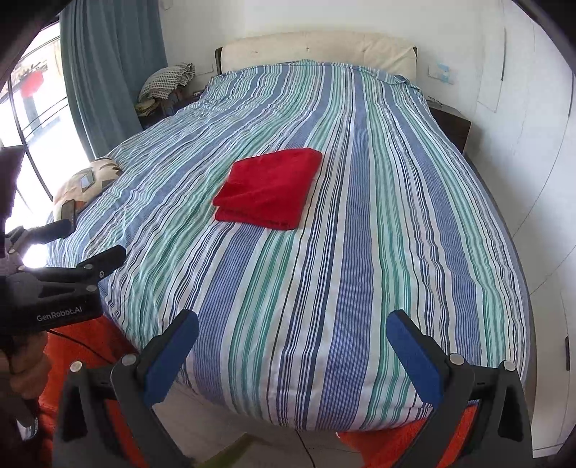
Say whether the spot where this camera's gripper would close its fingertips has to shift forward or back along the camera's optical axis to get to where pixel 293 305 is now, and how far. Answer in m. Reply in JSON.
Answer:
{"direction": "forward", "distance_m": 0.182}

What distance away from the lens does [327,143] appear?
2.053ft

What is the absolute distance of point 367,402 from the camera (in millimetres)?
231

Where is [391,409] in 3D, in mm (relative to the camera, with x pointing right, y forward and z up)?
(137, 218, -221)

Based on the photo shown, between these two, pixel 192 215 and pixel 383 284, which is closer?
pixel 383 284

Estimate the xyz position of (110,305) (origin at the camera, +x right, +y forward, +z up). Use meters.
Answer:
(-0.390, 0.347, -0.126)

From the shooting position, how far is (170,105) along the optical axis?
1.699 meters

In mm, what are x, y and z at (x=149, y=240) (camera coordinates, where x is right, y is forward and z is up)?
(-319, 427, 14)

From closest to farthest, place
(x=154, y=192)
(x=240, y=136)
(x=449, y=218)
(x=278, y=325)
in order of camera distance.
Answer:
1. (x=278, y=325)
2. (x=449, y=218)
3. (x=154, y=192)
4. (x=240, y=136)

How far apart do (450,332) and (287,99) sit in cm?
132.3

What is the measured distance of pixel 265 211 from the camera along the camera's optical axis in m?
0.414

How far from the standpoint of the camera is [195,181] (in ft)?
1.822

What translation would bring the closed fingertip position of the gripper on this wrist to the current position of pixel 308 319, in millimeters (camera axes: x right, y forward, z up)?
(23, 169, -65)

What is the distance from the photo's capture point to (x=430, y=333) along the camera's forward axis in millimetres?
266

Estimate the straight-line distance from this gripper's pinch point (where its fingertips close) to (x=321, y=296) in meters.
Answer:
0.197

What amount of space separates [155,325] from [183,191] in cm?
36.1

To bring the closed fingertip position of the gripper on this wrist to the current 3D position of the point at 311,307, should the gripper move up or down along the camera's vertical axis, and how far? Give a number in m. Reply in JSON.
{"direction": "down", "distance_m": 0.051}

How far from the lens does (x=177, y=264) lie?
1.243 feet

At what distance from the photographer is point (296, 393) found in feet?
0.833

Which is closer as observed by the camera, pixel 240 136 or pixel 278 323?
pixel 278 323

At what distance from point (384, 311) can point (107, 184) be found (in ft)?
3.273

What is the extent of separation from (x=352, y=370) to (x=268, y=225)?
28.9 cm

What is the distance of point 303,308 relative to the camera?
30.8 centimetres

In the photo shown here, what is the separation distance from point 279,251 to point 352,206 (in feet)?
0.593

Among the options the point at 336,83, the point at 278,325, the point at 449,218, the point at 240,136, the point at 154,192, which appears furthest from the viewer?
the point at 336,83

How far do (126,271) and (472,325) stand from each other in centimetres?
66.6

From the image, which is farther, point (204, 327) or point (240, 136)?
point (240, 136)
